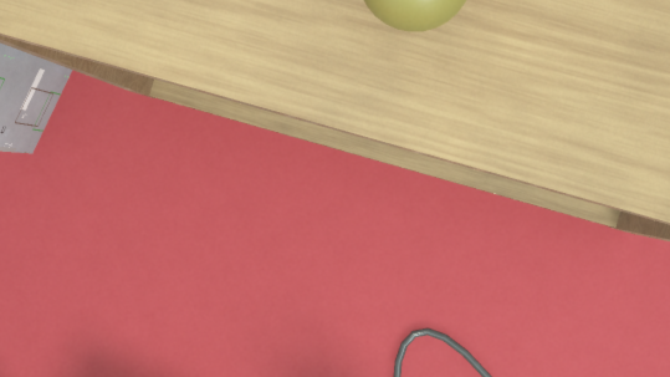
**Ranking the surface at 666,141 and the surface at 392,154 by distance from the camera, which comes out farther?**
The surface at 392,154.

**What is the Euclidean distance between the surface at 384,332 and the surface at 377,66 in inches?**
Around 13.6 inches.

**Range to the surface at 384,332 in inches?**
Around 24.3 inches.

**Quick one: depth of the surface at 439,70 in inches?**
Around 12.1 inches.

